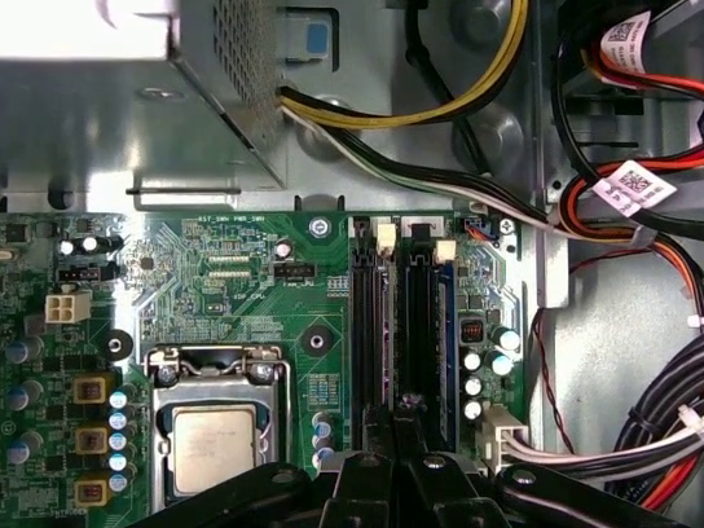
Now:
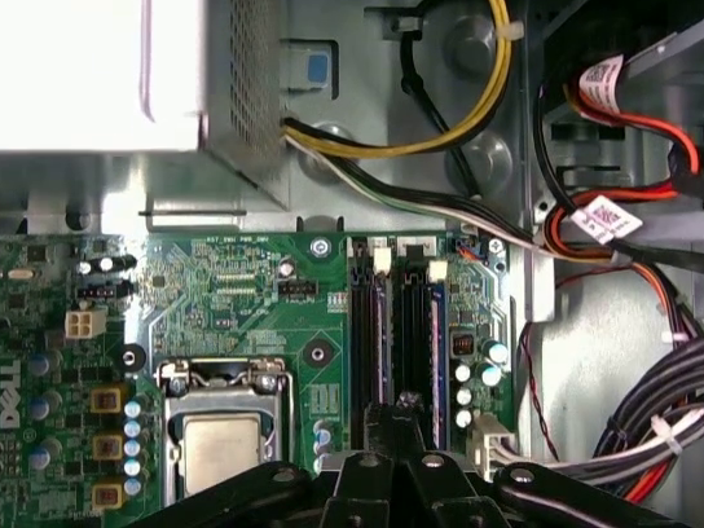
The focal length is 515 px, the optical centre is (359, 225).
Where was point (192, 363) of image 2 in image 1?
[182, 350]
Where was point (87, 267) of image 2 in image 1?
[69, 247]
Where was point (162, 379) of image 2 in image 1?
[150, 368]
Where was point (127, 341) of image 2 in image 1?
[113, 326]
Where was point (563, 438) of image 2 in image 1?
[578, 431]
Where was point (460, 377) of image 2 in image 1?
[469, 365]
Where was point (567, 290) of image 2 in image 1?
[581, 275]
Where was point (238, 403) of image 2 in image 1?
[232, 393]
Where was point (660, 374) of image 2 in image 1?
[687, 361]
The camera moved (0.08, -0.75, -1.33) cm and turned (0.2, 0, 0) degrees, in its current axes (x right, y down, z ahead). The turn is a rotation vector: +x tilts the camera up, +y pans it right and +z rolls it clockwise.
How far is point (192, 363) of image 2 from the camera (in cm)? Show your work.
Same point in image 1: (182, 350)
Lens distortion: small
Without the rotation = (182, 350) rotated by (-0.2, 0, 0) degrees = (182, 352)
Disparity in y = 352 - 363 = -11 px
Pixels from centre = 352 - 225 = 127 px
Depth = (focal length * move down - pixels from centre * move ahead) / disparity = (515 * (-0.75) - 127 * (-1.33)) / (-11) = (-386.25 - (-168.91)) / (-11) = -217.34 / (-11) = 19.8 cm
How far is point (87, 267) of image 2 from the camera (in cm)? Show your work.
Same point in image 1: (69, 247)
Lens distortion: small
Without the rotation = (69, 247) rotated by (-0.2, 0, 0) degrees = (69, 249)
Disparity in x = 69 - 87 = -18 px
Pixels from centre = 69 - 359 = -290 px
Depth = (focal length * move right - pixels from centre * move ahead) / disparity = (515 * 0.08 - (-290) * (-1.33)) / (-18) = (41.2 - 385.7) / (-18) = -344.5 / (-18) = 19.1 cm
